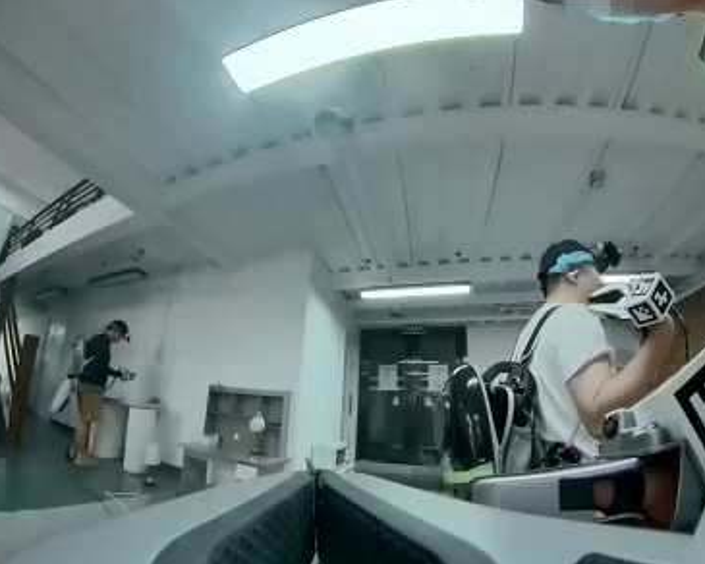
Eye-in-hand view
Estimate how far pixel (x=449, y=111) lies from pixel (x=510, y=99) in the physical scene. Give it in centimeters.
43 cm
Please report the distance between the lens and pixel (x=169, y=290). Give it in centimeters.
379 cm
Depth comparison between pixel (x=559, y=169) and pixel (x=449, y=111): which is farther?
Pixel (x=559, y=169)
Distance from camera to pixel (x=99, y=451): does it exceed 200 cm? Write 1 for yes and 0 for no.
1
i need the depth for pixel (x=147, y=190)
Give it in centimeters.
228 cm
